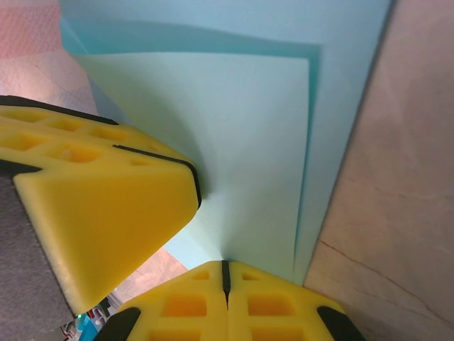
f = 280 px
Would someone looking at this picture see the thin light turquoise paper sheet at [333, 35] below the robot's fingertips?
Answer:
no
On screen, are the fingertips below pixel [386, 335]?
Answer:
no
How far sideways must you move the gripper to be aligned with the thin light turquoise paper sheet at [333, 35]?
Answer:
right: 1.5 cm
